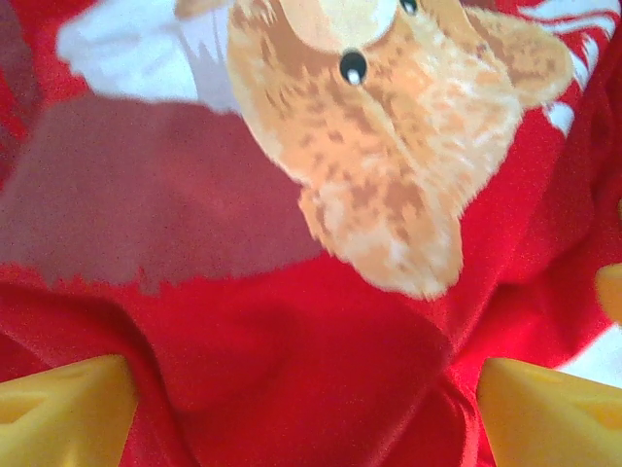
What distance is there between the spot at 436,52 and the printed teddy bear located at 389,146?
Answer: 2.0 inches
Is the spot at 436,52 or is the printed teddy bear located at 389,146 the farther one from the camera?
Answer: The spot at 436,52
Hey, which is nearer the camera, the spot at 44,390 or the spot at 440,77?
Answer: The spot at 44,390
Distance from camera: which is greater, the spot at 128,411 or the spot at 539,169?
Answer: The spot at 539,169
